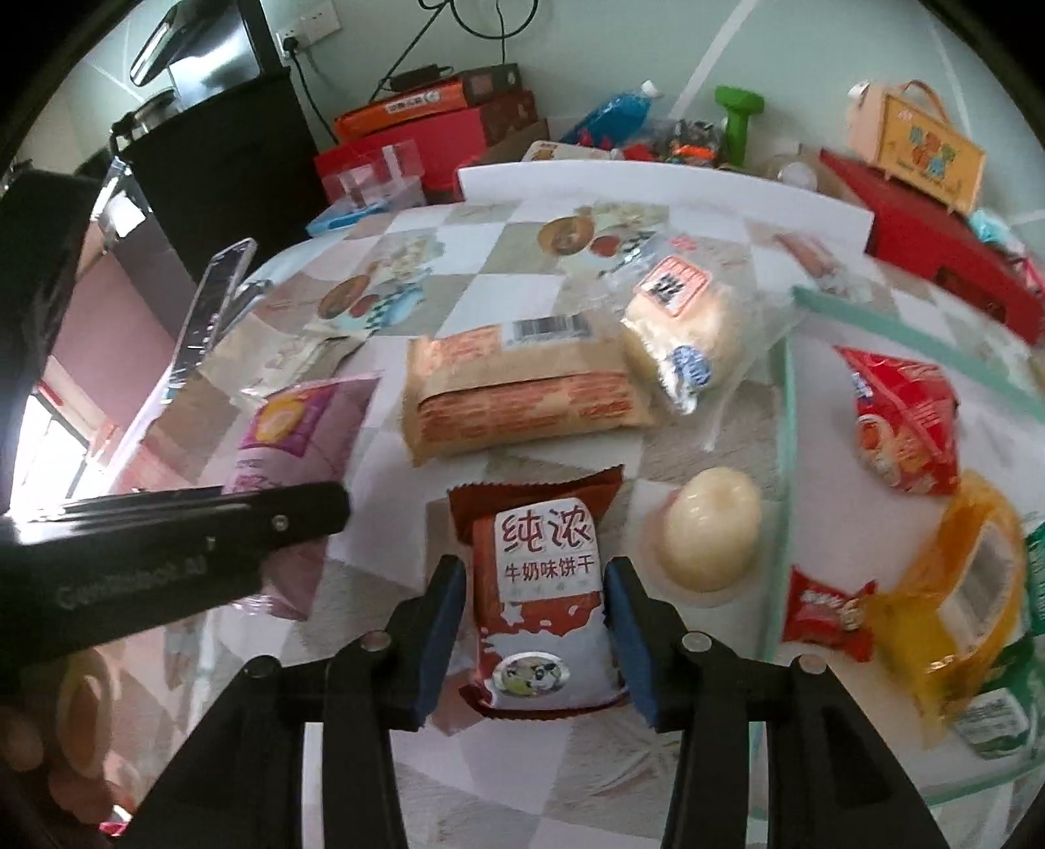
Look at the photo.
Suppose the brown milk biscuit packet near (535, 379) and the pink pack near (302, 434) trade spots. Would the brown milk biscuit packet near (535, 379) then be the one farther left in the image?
yes

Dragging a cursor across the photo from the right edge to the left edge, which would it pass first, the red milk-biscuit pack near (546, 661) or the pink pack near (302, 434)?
the red milk-biscuit pack

